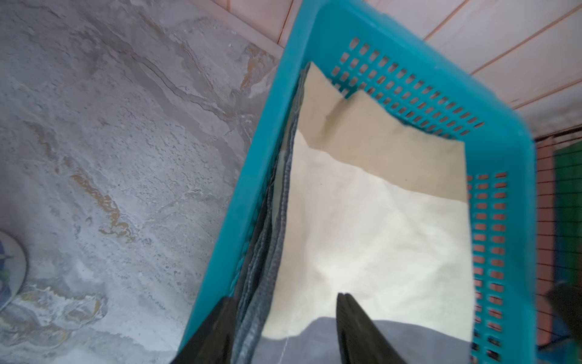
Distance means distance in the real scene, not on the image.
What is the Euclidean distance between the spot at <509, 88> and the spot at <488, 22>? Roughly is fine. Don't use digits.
Ninety millimetres.
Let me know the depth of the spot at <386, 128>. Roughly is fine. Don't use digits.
One hundred sixty-five millimetres.
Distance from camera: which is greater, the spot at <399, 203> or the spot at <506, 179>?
The spot at <506, 179>.
